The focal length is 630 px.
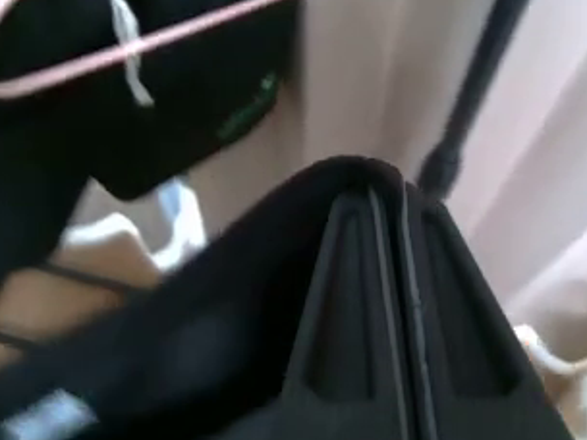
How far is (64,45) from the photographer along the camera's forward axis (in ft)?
1.638

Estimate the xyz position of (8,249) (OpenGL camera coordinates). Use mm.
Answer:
(-285, -31, -660)

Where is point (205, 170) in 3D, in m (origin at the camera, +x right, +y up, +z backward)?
(-0.131, 0.075, -0.991)

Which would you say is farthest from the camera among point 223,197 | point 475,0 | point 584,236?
point 223,197

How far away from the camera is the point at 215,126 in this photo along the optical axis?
28.31 inches

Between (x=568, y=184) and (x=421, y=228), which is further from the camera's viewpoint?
(x=568, y=184)

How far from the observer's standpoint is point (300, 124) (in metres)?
0.817

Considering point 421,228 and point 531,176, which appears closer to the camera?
point 421,228

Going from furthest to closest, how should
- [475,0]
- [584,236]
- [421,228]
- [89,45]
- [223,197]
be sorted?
1. [223,197]
2. [584,236]
3. [475,0]
4. [89,45]
5. [421,228]

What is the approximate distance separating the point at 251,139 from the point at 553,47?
0.445 metres

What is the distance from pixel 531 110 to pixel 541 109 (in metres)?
0.013

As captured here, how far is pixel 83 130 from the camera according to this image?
588 mm

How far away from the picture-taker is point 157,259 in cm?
136.9

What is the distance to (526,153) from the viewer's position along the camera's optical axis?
858 mm

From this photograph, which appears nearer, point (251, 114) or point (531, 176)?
point (251, 114)

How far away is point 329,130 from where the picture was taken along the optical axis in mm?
838

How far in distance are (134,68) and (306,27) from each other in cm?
20.2

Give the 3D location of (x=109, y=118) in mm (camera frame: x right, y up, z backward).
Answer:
(-167, 93, -595)

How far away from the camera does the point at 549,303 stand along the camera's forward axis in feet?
3.746

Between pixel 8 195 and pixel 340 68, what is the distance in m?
0.378

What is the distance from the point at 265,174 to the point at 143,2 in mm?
530

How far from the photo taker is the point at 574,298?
3.598 ft

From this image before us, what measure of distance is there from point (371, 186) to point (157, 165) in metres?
0.620
